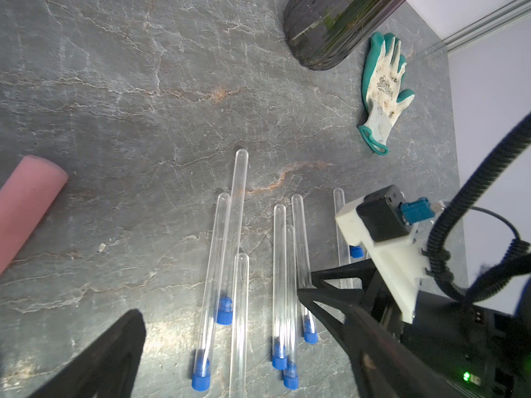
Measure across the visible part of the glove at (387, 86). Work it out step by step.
True size ≈ 20.7 cm
Endpoints: (382, 154), (392, 34)
Size in pixels = √((392 − 382)² + (154 − 34)²) = 120 px
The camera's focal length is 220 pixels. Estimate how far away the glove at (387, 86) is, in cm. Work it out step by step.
Depth = focal length × true size / size in pixels = 220 × 20.7 / 120 = 38.0 cm
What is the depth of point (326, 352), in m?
0.28
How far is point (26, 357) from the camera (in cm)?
14.5
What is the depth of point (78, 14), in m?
0.18
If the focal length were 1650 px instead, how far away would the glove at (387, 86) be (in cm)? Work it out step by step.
Depth = focal length × true size / size in pixels = 1650 × 20.7 / 120 = 284.6 cm
